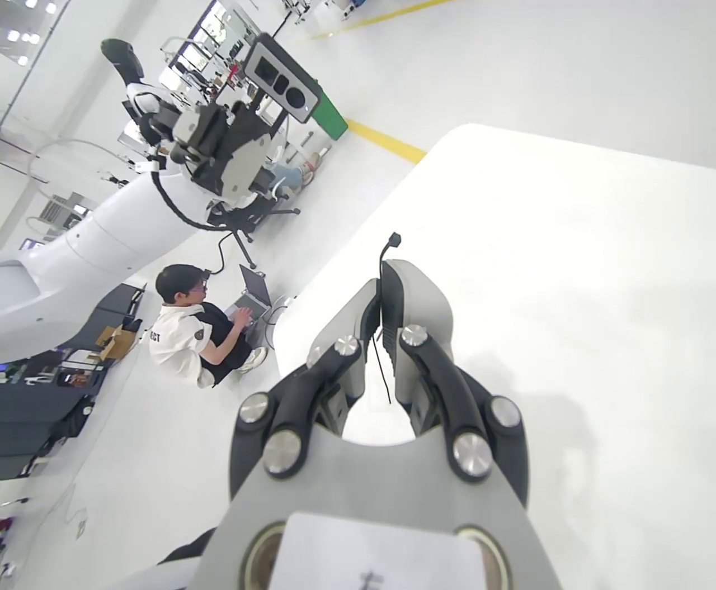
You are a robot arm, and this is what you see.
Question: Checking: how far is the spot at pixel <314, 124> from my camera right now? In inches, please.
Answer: 113.7 inches

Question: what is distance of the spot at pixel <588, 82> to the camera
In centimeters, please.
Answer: 116.7 centimeters

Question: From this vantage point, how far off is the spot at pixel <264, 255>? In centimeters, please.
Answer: 232.0 centimeters

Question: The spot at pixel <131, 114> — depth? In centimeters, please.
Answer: 186.7 centimeters

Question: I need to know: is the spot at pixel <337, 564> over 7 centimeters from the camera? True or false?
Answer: False

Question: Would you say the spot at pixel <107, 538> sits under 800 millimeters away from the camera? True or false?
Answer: False

